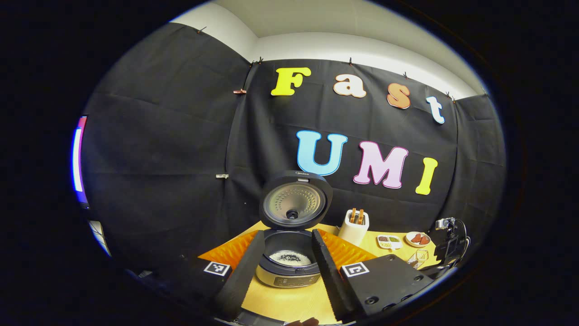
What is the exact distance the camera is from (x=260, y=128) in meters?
1.011

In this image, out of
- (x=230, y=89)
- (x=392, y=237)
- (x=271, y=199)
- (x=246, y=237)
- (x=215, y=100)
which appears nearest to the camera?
(x=246, y=237)

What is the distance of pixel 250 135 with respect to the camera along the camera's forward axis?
1039mm

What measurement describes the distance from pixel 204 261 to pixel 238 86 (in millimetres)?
1253

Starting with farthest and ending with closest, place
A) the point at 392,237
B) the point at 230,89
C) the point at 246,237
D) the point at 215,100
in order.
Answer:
the point at 230,89, the point at 215,100, the point at 392,237, the point at 246,237

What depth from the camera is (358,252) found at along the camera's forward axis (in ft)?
0.280

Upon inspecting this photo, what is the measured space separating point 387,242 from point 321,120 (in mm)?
950

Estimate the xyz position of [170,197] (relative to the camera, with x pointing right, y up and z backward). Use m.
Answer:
(-0.675, -0.199, -0.576)

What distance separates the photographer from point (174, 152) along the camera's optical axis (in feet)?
1.948

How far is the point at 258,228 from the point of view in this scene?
706mm

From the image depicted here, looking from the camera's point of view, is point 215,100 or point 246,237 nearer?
point 246,237

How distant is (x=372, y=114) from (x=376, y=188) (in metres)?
0.560

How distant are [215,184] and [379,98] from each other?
1347 mm

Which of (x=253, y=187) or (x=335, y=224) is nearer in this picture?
(x=335, y=224)

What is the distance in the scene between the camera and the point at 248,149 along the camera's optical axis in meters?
1.048

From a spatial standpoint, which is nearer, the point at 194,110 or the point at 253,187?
the point at 194,110

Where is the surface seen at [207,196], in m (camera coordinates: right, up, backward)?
(-0.580, -0.238, -0.856)

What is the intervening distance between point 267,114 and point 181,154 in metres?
0.679

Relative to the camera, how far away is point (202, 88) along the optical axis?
2.150ft

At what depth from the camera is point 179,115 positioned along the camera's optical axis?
0.569 metres

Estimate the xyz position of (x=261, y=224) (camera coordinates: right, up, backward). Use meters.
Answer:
(-0.182, -0.388, -0.775)

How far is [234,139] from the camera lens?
40.07 inches

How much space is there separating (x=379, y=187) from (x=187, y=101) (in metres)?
1.321
